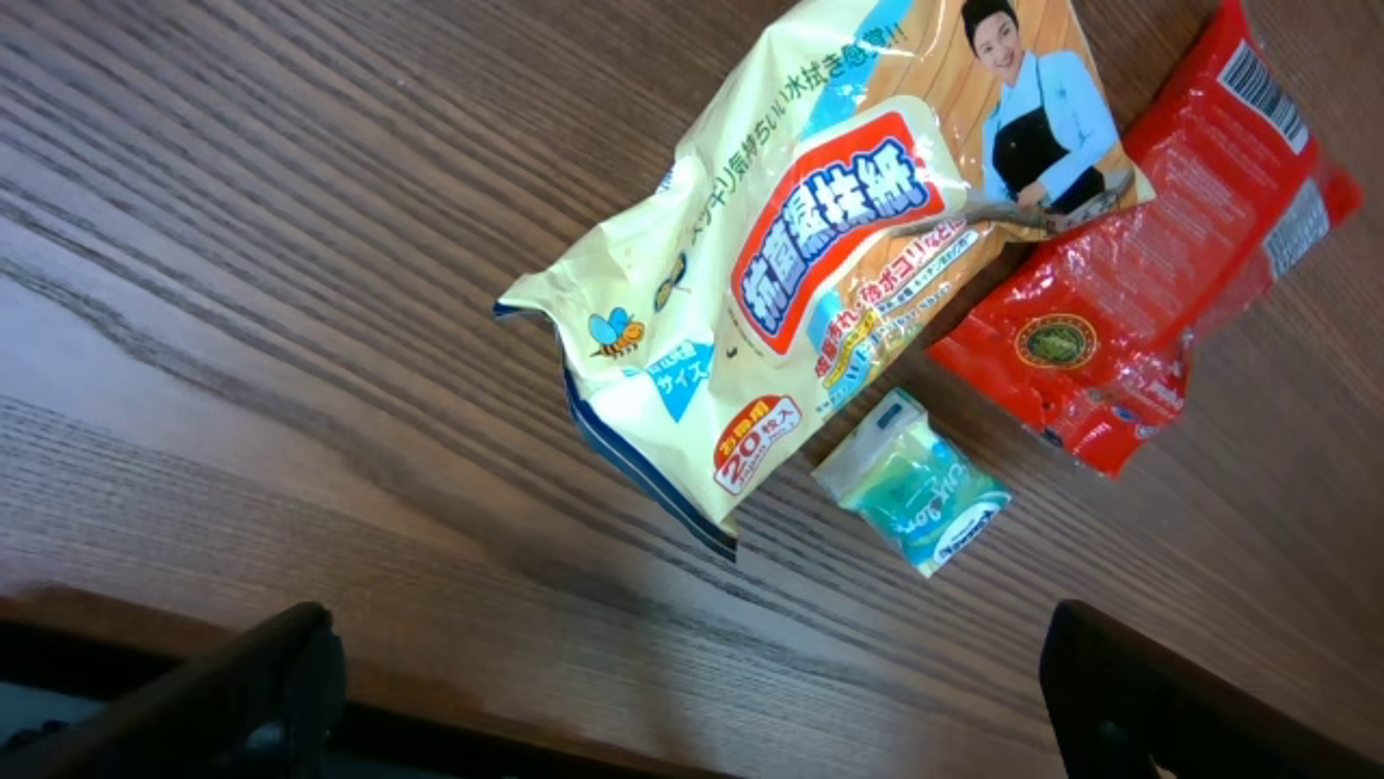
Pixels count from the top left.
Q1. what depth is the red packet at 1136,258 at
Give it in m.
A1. About 0.256m

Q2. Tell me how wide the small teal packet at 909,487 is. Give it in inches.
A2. About 1.7in

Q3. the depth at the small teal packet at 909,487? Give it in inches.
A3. About 10.8in

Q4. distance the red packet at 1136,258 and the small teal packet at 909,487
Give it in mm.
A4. About 118mm

